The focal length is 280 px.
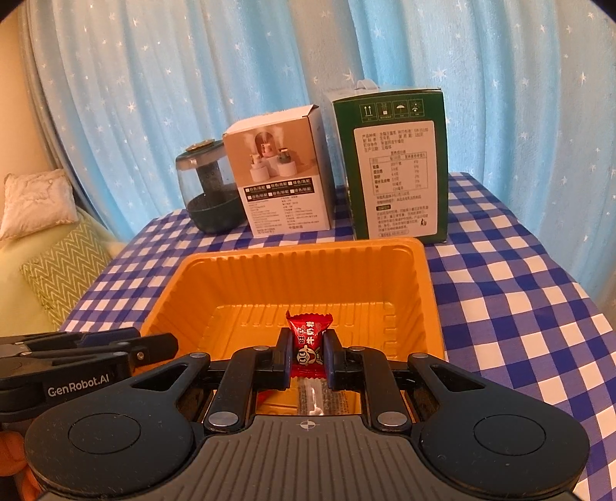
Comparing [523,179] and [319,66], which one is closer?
[319,66]

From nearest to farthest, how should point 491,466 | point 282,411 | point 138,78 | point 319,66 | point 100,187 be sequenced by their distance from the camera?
point 491,466 → point 282,411 → point 319,66 → point 138,78 → point 100,187

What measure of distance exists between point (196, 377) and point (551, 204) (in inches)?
31.79

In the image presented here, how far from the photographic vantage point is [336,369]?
0.305ft

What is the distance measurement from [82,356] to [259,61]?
28.76 inches

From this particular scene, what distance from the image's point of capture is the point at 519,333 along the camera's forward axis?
0.230 meters

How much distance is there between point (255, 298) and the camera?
1.111ft

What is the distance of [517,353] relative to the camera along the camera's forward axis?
0.706ft

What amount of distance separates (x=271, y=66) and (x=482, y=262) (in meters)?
0.660

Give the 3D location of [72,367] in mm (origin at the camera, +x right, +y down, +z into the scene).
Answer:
(-103, 44, 90)

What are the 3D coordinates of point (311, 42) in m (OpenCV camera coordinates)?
(0.009, -0.438, 0.439)

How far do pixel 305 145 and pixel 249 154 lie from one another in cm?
8.5

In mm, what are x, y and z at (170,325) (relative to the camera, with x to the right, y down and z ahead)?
(-147, 63, 283)

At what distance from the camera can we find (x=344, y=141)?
0.296 m

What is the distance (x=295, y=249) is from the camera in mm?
302

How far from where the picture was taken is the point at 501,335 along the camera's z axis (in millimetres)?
236

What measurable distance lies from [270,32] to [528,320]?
0.791m

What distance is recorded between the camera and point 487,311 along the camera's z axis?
0.262m

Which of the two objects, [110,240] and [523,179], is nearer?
[523,179]

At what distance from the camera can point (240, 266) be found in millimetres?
321

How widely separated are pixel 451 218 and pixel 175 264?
468mm

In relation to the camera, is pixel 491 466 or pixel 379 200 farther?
pixel 379 200

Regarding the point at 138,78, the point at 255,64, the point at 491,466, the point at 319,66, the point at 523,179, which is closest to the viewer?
the point at 491,466
